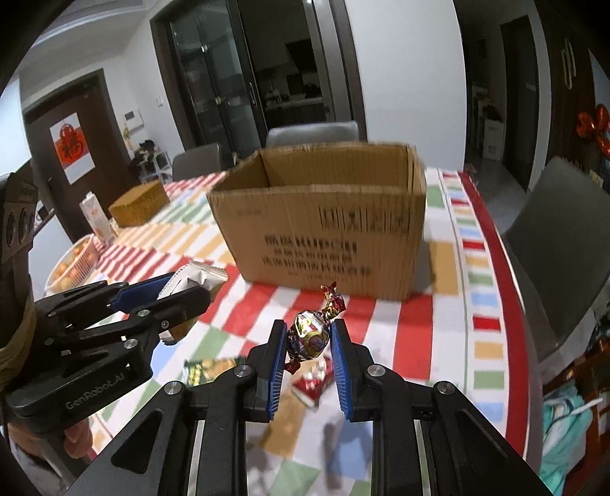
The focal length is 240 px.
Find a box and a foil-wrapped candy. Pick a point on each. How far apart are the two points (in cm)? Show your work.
Box: pixel (308, 218), depth: about 21.8 cm
Foil-wrapped candy: pixel (310, 331), depth: about 10.7 cm
Offset across the image: about 7.4 cm
Depth offset = 21.8 - 10.7 = 11.1 cm
Total distance = sqrt(offset across the image^2 + depth offset^2) = sqrt(7.4^2 + 11.1^2) = 13.3 cm
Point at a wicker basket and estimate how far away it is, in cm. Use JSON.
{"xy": [136, 207], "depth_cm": 59.3}
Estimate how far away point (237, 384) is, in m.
0.07
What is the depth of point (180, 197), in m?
0.73
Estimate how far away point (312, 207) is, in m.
0.21
